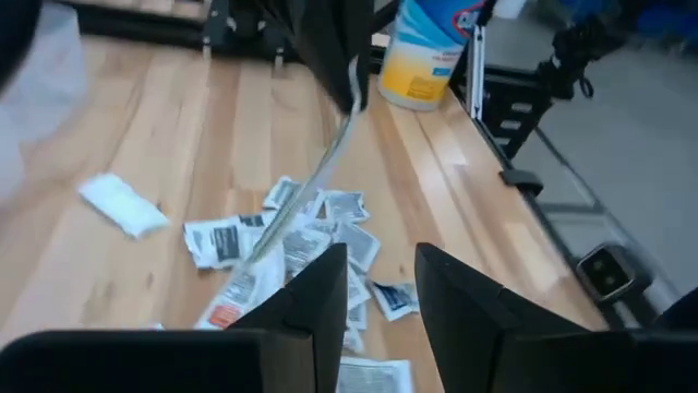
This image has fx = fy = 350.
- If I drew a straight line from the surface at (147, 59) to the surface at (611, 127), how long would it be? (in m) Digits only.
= 3.21
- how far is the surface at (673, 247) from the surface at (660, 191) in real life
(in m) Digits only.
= 0.53
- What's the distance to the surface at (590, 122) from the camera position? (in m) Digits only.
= 2.69
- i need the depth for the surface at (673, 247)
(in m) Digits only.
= 1.83
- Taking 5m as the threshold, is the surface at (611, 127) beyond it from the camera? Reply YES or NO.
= NO
